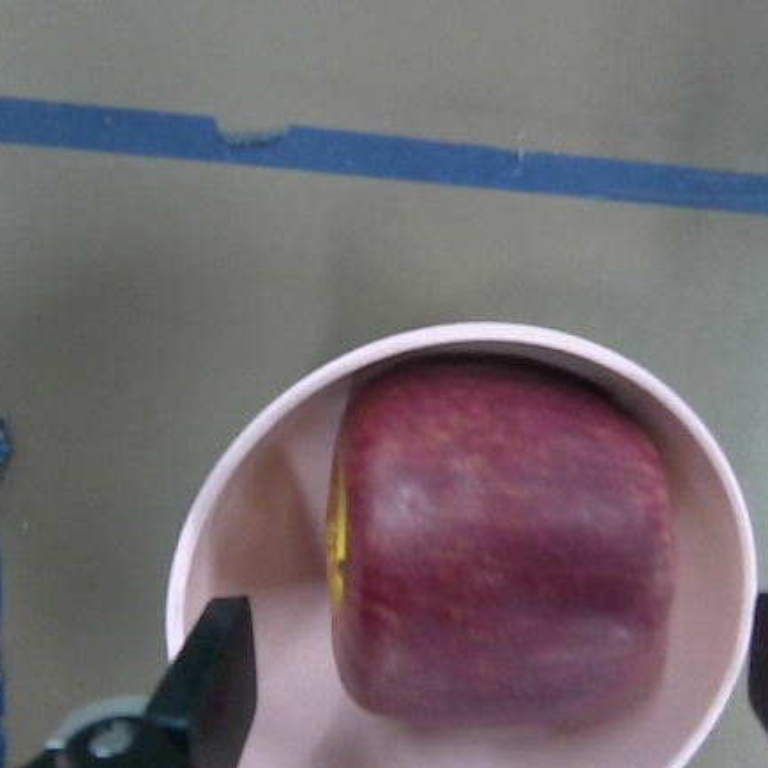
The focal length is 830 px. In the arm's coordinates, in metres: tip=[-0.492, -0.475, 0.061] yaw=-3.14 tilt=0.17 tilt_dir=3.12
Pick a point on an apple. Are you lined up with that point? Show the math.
Apple: at (502, 548)
Where the gripper would land: (491, 604)
Offset right in the picture ≈ 0.002 m
Offset up in the picture ≈ 0.012 m
Picture right, in the arm's axes = (cos(yaw), sin(yaw)) = (cos(-3.14), sin(-3.14)) = (-1.000, -0.002)
Picture up, in the arm's axes = (-sin(yaw), cos(yaw)) = (0.002, -1.000)
Move = offset right × picture right + offset up × picture up = 0.002 × (-1.000, -0.002) + 0.012 × (0.002, -1.000) = (-0.002, -0.012) m
New position = tip + move = (-0.492, -0.475) + (-0.002, -0.012) = (-0.494, -0.487) m
Length of the move = √((-0.002)² + (-0.012)²) = 0.012 m
Lined up (within 0.02 m)? 0.012 < 0.02, so yes
